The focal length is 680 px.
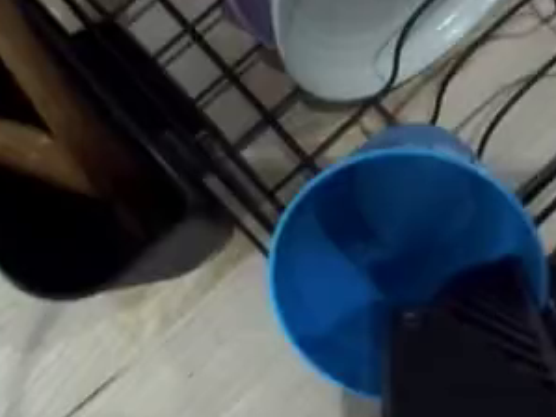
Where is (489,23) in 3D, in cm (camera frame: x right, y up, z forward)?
(10.5, 9.2, 33.0)

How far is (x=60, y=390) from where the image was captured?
0.310 meters

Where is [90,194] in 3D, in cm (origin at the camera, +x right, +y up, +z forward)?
(-6.3, 0.5, 24.4)

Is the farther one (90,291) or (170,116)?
(170,116)

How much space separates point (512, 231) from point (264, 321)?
0.151m

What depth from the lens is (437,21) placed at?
12.33 inches

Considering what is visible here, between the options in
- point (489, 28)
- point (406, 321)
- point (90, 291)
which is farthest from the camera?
point (489, 28)

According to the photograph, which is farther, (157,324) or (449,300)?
(157,324)

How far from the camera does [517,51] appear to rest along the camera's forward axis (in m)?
0.327

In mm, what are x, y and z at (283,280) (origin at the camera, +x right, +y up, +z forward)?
(2, -21, 194)

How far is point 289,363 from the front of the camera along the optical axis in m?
0.307

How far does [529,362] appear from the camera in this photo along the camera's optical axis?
15.0cm

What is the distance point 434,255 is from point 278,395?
0.425 feet

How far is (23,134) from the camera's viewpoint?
22.2 cm

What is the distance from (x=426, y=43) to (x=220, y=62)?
0.097 meters

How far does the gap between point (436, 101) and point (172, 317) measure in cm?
16.0

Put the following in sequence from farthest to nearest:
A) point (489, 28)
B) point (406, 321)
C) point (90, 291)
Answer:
point (489, 28) → point (90, 291) → point (406, 321)

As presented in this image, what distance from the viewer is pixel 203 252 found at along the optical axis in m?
0.262

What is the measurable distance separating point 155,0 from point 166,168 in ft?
0.546

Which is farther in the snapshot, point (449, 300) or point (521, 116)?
point (521, 116)

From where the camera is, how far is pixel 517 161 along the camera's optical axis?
1.042 feet

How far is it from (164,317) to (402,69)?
156 mm

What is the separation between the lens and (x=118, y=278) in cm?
19.0
